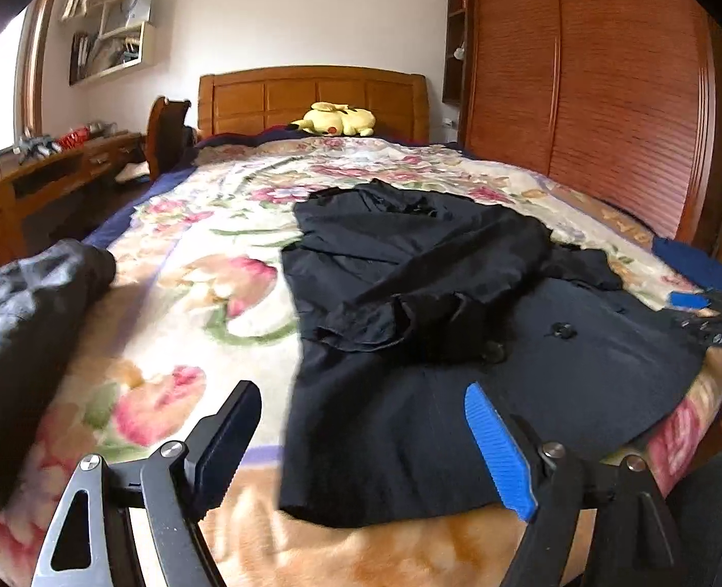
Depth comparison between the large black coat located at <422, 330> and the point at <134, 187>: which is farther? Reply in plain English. The point at <134, 187> is deeper.
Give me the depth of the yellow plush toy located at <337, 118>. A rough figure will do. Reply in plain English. Depth: 145 cm.
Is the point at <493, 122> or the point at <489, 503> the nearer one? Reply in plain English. The point at <489, 503> is closer.
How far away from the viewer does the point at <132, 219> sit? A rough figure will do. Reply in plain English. It's 54 cm away.
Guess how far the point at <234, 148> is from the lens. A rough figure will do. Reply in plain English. 129 cm from the camera.
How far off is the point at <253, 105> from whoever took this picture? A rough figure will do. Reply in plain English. It's about 145 cm away.
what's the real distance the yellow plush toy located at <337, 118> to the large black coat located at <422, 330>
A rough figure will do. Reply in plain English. Roughly 155 cm in a straight line.
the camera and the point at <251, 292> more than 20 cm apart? Yes
